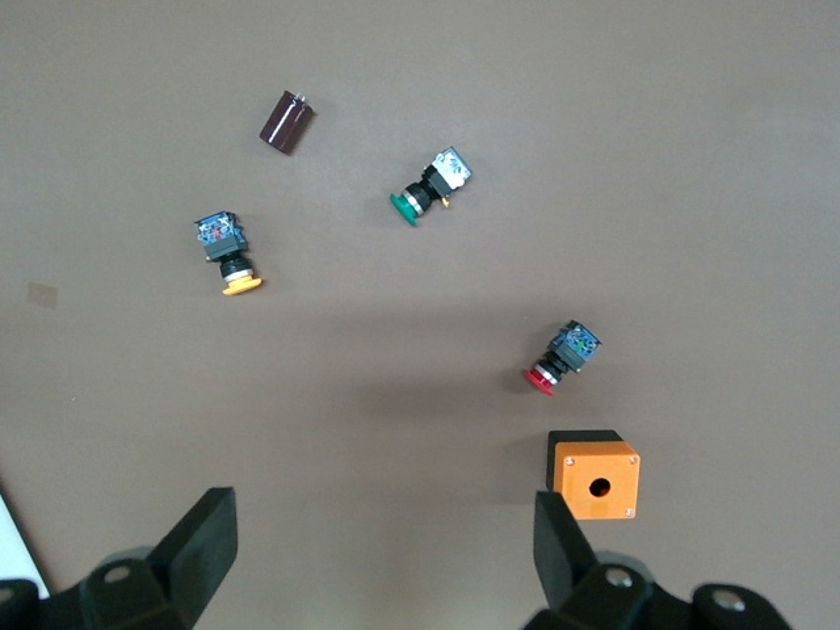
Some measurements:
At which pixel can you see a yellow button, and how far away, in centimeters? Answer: (230, 252), 49.7 centimeters
